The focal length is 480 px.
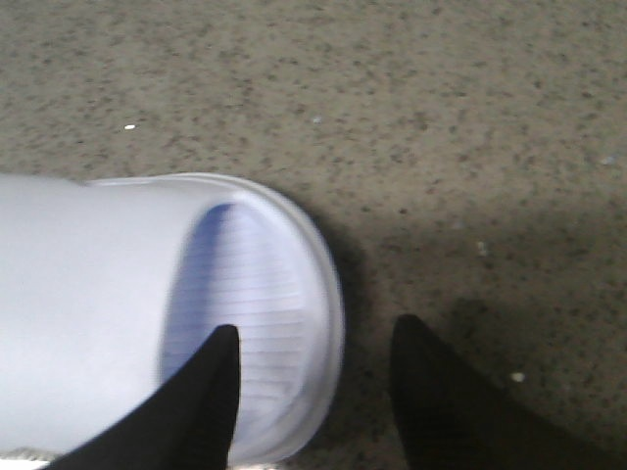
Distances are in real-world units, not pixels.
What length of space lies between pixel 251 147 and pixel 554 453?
164mm

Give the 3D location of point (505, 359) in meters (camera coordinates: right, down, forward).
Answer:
(0.059, 0.042, 0.151)

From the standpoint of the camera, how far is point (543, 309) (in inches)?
6.04

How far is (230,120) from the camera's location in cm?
20.9

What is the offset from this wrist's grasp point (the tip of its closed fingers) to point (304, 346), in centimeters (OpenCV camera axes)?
(-0.5, 0.4, 2.5)

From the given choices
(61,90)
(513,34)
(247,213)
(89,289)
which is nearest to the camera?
(89,289)

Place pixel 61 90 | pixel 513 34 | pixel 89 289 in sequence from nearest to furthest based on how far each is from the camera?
pixel 89 289 < pixel 513 34 < pixel 61 90

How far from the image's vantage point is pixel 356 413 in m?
0.158

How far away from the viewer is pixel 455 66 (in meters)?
0.190

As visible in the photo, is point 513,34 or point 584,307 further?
point 513,34

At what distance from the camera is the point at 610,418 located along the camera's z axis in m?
0.139

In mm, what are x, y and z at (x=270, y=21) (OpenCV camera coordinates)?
(-21, -94, 222)

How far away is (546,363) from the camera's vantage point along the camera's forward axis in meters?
0.148

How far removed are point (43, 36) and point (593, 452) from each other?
0.297 m

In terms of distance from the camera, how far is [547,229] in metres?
0.161

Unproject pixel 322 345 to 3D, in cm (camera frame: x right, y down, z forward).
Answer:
(0.2, 3.5, 13.8)

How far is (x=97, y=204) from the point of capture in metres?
0.159

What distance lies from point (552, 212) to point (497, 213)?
0.017 meters

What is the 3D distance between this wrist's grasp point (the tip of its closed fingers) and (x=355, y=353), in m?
0.050

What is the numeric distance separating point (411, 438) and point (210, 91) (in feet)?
0.560

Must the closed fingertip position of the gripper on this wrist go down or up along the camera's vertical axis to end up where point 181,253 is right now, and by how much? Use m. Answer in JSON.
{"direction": "up", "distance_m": 0.023}

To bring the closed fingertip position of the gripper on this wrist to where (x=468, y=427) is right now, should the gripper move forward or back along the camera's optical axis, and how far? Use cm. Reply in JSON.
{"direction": "back", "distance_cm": 4.8}

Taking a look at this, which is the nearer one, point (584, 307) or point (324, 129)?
point (584, 307)

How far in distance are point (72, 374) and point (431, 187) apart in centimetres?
13.0

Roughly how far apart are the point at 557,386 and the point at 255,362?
93 millimetres

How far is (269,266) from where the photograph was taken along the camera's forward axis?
0.526 ft

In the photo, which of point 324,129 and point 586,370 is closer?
point 586,370
